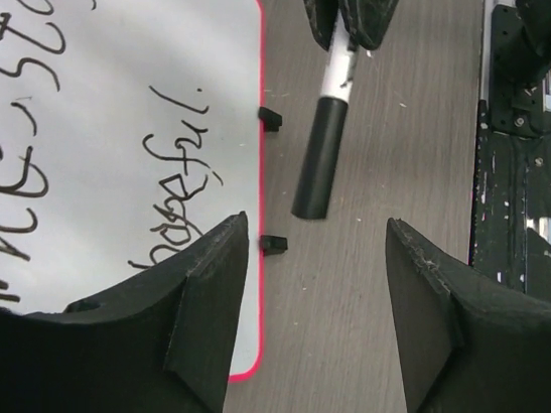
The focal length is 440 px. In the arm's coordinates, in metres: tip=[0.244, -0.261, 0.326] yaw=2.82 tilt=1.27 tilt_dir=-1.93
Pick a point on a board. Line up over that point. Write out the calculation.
Board: pixel (81, 34)
Where the gripper would land: (314, 226)
Gap right in the image ≈ -0.158 m
Gap up in the image ≈ 0.174 m
Image right, in the arm's axes = (cos(yaw), sin(yaw)) = (cos(2.82), sin(2.82)) = (-0.949, 0.316)
Image up, in the arm's axes = (-sin(yaw), cos(yaw)) = (-0.316, -0.949)
Move = gap right * image right + gap up * image up = -0.158 * (-0.949, 0.316) + 0.174 * (-0.316, -0.949) = (0.095, -0.215) m
Goal = tip + move = (0.244, -0.261) + (0.095, -0.215) = (0.339, -0.476) m
Distance to move = sqrt(0.095^2 + (-0.215)^2) = 0.235 m
Already lined up (within 0.02 m)? 0.235 >= 0.02, so no
